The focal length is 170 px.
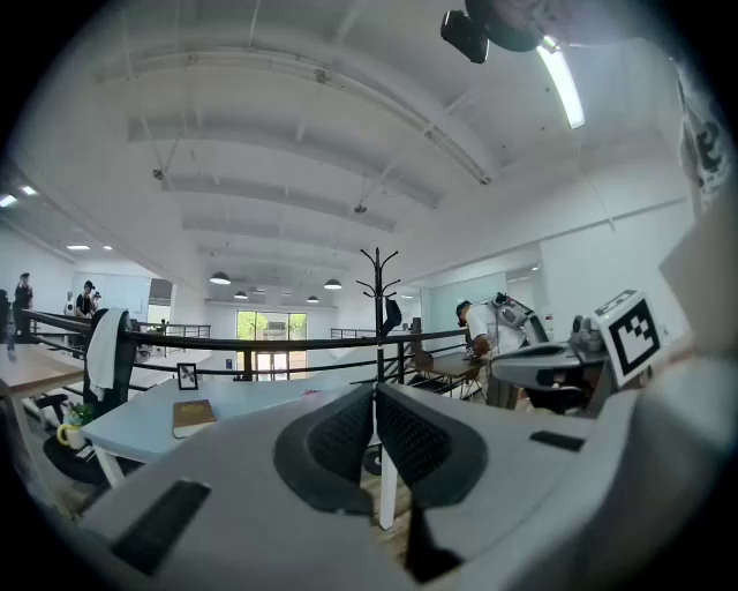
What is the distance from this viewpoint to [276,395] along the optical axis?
82.9 centimetres

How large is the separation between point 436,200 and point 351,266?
393.5 cm

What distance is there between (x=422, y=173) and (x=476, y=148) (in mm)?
1042

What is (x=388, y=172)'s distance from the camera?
2.46 metres

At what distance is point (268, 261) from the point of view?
5221 mm

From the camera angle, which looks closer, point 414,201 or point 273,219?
point 414,201

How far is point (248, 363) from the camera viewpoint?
106.7cm

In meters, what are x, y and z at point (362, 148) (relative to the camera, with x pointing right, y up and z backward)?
(-0.150, 2.302, -2.206)

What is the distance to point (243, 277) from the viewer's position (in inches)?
228.16

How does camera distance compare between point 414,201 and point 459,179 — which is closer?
point 459,179

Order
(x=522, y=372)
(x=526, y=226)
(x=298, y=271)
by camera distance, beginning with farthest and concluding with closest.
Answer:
1. (x=298, y=271)
2. (x=526, y=226)
3. (x=522, y=372)

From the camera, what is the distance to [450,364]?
159.9 centimetres

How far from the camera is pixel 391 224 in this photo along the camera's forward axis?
4.41 m

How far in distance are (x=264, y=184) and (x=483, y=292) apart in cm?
560.6

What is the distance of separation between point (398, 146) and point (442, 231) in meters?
1.80

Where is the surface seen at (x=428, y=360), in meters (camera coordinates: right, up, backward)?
(0.547, -0.626, -1.595)

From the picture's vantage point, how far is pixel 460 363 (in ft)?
5.39

